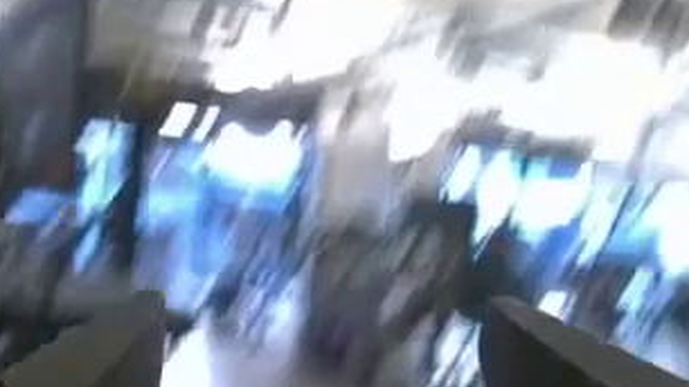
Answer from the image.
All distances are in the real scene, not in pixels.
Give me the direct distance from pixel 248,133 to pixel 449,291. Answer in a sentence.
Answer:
Pixel 248,133 and pixel 449,291 sit about 140.1 centimetres from each other.
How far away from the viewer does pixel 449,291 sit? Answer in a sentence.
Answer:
Pixel 449,291 sits 405.8 centimetres from the camera.
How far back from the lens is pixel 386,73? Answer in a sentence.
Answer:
The depth of pixel 386,73 is 404.6 centimetres.
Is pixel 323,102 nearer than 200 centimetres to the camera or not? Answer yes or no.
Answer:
No.
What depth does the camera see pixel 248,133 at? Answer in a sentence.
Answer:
Seen from the camera, pixel 248,133 lies at a depth of 407.1 centimetres.
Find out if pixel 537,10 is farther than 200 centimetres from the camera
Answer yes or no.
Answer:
Yes.
